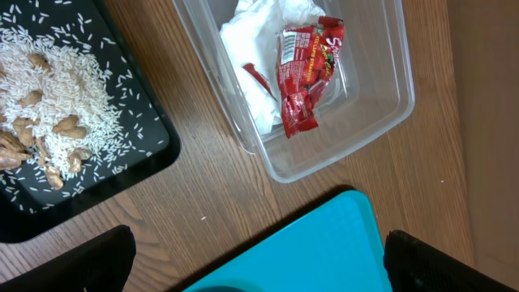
[INFO] fingertips → the black tray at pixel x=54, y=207: 28.3cm
[INFO] gripper advance to level with the small red snack wrapper at pixel x=310, y=44: 21.6cm
[INFO] required lateral move for the small red snack wrapper at pixel x=310, y=44: right
[INFO] in-hand camera vertical offset from the gripper's centerline to the small red snack wrapper at pixel x=310, y=44: 4.9cm up
